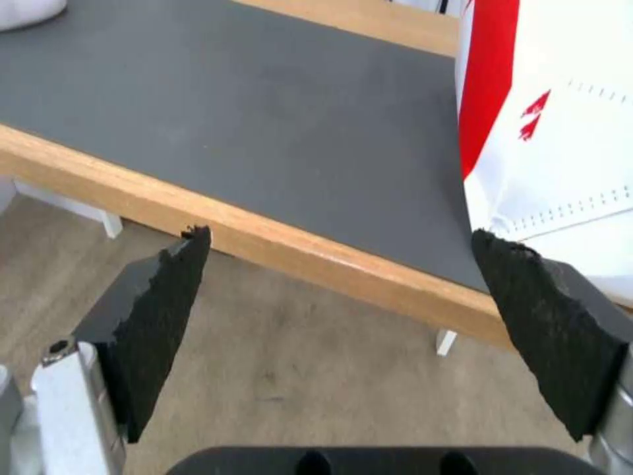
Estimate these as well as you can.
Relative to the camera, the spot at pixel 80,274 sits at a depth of one hundred twelve centimetres.
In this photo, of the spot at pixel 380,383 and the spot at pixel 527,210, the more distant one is the spot at pixel 380,383.
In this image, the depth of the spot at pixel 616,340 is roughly seven centimetres.
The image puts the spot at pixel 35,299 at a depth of one hundred three centimetres.
